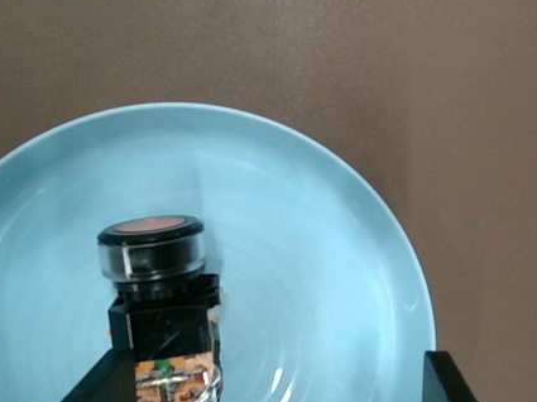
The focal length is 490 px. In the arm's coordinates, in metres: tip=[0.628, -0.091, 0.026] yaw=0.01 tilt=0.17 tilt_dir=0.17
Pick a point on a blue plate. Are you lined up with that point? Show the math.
Blue plate: pixel (326, 326)
Going straight down, the gripper lands at: (272, 350)
Gap right in the image ~ 0.021 m
Gap up in the image ~ 0.009 m
Image right, in the arm's axes = (cos(yaw), sin(yaw)) = (cos(0.01), sin(0.01)) = (1.000, 0.010)
Image up, in the arm's axes = (-sin(yaw), cos(yaw)) = (-0.010, 1.000)
Move = gap right * image right + gap up * image up = 0.021 * (1.000, 0.010) + 0.009 * (-0.010, 1.000) = (0.021, 0.009) m
Target = tip + move = (0.628, -0.091) + (0.021, 0.009) = (0.649, -0.082) m
Length of the move = sqrt(0.021**2 + 0.009**2) = 0.023 m
Lined up (within 0.02 m)? 0.023 >= 0.02, so no
